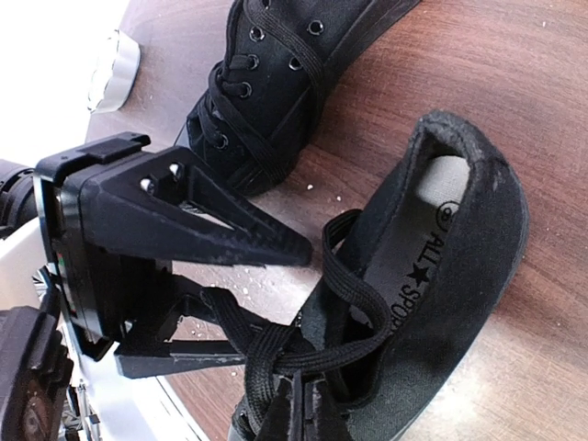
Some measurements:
Question: distance from camera to the shoe near (424, 265), in cm?
Answer: 11.0 centimeters

Question: Vertical misalignment, gripper frame, to the shoe near (424, 265): how much and which way, in cm?
Answer: up: 2.6 centimeters

Question: Which side would I find the shoe near (424, 265) on relative to my fingers, left or right?
Answer: right

